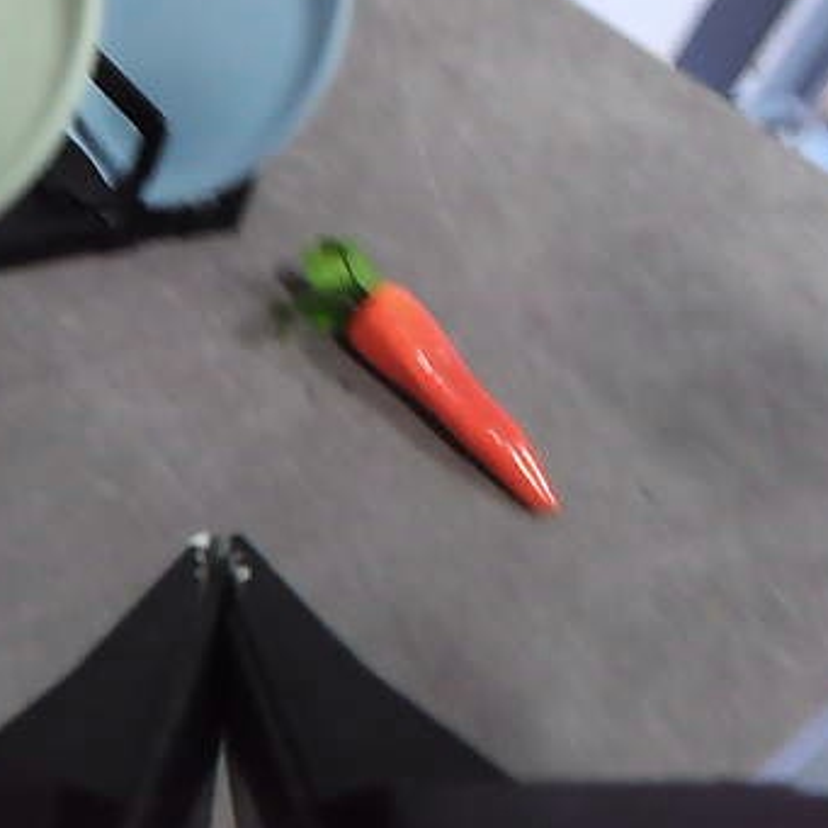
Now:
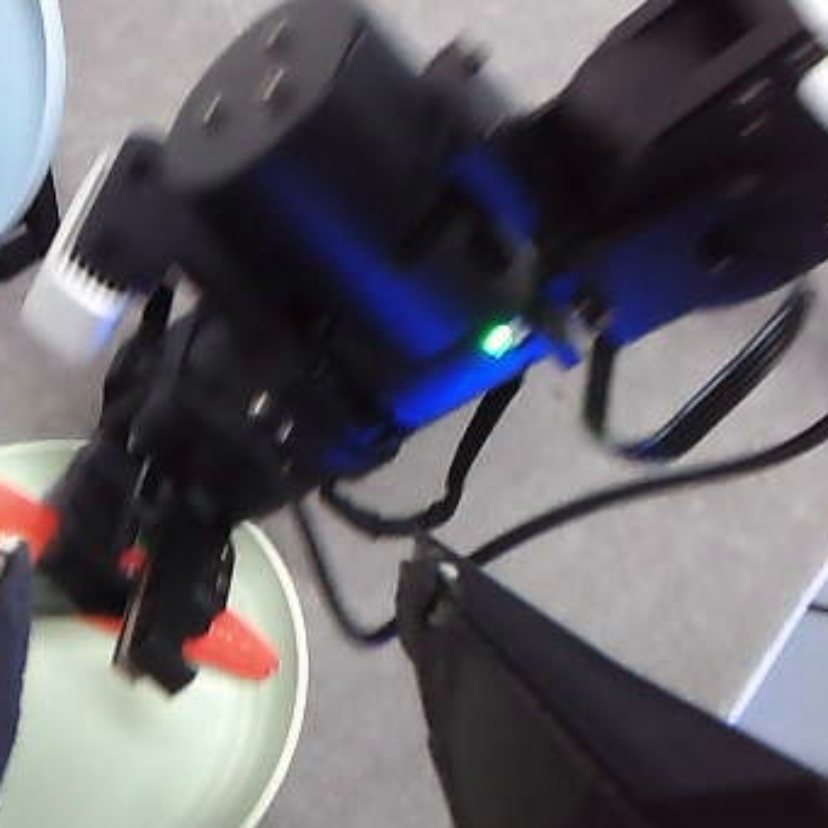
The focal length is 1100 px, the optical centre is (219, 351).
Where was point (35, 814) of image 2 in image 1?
hidden
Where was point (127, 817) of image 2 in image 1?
hidden
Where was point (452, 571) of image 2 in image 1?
on the gripper
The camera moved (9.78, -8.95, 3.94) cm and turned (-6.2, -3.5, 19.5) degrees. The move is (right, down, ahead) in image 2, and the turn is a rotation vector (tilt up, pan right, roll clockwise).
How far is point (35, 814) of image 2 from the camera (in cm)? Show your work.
Match in image 1: hidden, so can't triangulate
Depth by eye ≈ 38.3 cm
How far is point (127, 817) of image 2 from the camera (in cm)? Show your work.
Match in image 1: hidden, so can't triangulate
Depth by eye ≈ 37.9 cm
